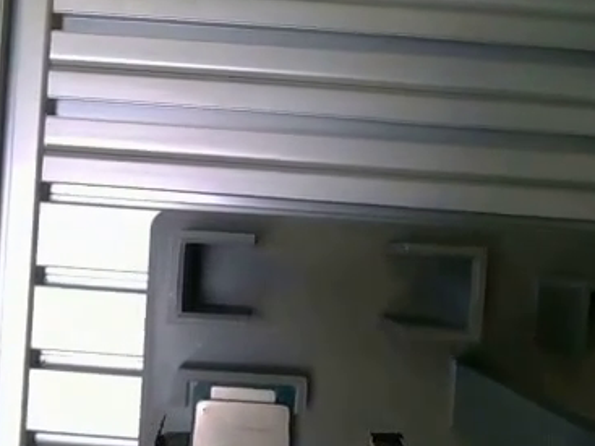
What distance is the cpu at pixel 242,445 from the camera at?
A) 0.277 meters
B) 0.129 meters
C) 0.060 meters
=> A
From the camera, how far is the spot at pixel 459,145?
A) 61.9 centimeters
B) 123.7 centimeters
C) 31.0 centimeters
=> C
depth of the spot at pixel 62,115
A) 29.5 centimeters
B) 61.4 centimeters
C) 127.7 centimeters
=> A
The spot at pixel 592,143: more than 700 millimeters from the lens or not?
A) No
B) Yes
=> A
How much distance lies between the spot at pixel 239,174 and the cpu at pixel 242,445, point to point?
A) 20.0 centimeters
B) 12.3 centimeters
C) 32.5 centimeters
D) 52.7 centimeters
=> B
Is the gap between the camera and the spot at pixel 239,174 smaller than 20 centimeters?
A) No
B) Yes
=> A
